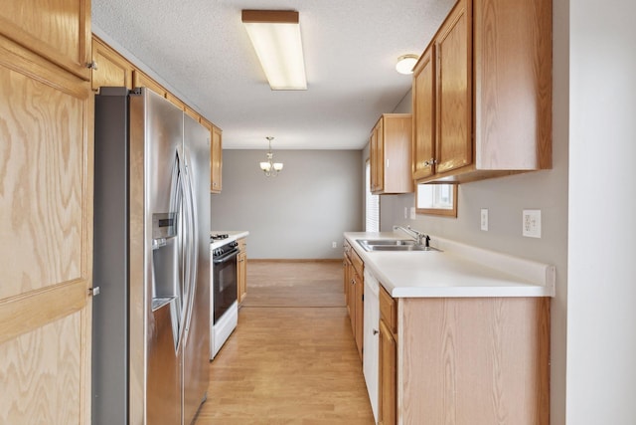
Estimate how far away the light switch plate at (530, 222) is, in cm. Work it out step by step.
Edge pixels: (532, 209), (532, 237)
Physical span ≈ 11.8 cm
Span in the image = 237 − 209 = 28 px
Focal length ≈ 340 px
Distance from the camera = focal length × physical span / span in the image = 340 × 11.8 / 28 = 143.3 cm
